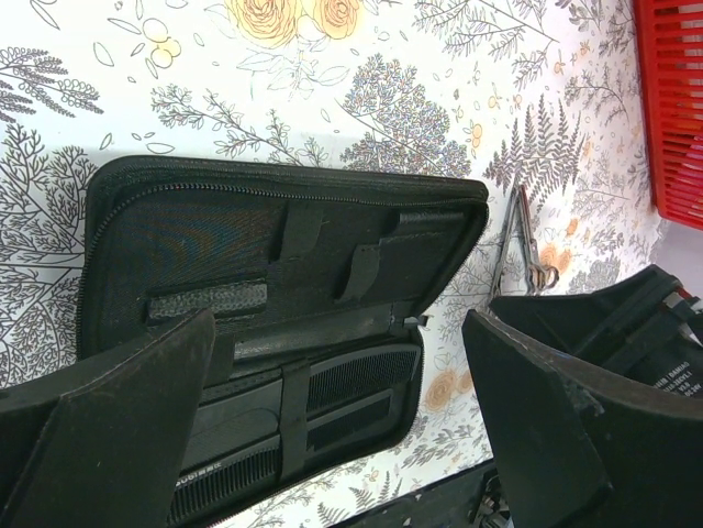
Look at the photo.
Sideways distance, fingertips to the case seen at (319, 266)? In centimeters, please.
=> Something like 1.1 cm left.
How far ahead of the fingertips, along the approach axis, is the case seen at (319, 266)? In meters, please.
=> Something like 0.062 m.
